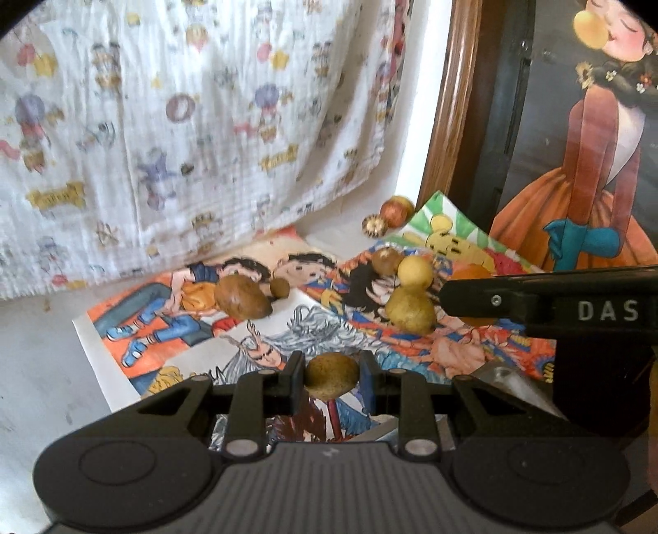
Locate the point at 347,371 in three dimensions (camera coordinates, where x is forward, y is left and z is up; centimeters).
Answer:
(14.2, -0.8, -4.1)

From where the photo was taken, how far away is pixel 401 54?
1.700 feet

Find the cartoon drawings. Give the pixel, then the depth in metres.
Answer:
(165, 329), 0.311 metres

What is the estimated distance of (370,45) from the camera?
43.3 centimetres

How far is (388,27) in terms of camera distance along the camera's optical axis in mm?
424

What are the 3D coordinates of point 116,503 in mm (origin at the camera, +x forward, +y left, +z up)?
(34, 39, -40)

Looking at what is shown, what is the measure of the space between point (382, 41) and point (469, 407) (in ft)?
2.035

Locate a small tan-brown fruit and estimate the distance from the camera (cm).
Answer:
(331,376), 13.9 cm

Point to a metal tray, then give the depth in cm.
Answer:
[506,380], 30.2 cm

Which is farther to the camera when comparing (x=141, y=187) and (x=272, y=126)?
(x=272, y=126)

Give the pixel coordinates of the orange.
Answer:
(473,273)

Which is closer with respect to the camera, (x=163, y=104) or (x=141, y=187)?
(x=163, y=104)

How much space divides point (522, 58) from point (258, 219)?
856 mm

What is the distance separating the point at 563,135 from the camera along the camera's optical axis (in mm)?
579

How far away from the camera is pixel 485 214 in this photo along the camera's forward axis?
83.2cm

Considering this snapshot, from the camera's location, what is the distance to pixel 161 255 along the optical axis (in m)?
0.342

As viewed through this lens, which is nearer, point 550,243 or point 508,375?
point 508,375

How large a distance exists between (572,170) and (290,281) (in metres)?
0.805

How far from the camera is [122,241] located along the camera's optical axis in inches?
11.55

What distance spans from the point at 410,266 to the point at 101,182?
425 millimetres

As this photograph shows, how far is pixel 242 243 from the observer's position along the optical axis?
1.488ft
